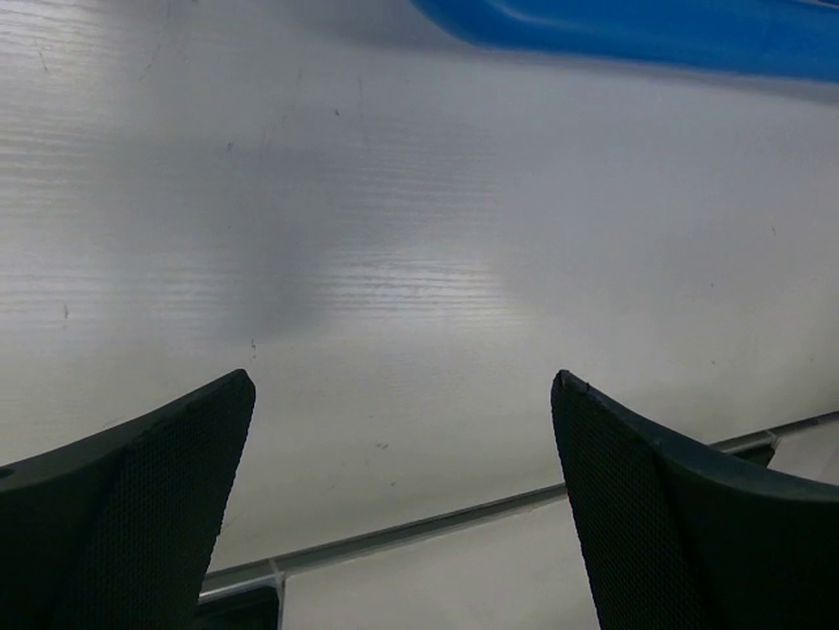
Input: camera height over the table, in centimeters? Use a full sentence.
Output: The lens's height over the table is 24.3 centimetres.
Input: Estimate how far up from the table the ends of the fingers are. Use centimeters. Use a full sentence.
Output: The fingertips are 13.1 centimetres off the table.
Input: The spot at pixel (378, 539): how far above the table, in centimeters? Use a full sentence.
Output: Measured up from the table, the spot at pixel (378, 539) is at 0.0 centimetres.
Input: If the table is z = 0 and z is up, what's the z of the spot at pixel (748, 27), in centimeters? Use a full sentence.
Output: Relative to the table, the height of the spot at pixel (748, 27) is 3.3 centimetres.
